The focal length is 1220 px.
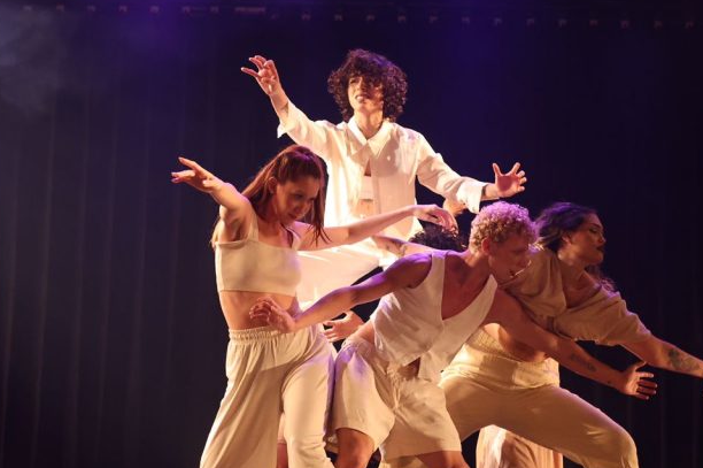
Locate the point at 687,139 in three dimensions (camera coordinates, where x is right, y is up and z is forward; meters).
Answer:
(1.90, 0.53, 6.84)

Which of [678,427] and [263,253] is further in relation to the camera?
[678,427]

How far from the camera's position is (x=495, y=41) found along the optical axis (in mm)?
6881

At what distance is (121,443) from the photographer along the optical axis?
6784mm

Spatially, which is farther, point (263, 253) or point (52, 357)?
point (52, 357)

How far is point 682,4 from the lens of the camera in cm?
650

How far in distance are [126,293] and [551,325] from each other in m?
3.40

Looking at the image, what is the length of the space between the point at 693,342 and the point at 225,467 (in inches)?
147

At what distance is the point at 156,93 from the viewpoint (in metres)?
7.05

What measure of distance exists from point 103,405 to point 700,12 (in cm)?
388

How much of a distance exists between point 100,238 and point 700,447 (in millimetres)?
3556

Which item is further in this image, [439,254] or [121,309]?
[121,309]

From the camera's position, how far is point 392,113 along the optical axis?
16.4ft

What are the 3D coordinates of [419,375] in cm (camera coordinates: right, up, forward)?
(21, -44, 381)

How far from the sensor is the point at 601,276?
4378mm

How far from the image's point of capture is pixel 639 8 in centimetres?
655

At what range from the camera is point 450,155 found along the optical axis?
22.6ft

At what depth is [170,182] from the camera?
6.96 metres

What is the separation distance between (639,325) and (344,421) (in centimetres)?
108

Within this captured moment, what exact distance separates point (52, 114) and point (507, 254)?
13.3ft

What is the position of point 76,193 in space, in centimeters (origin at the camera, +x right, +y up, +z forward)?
(-155, 22, 704)
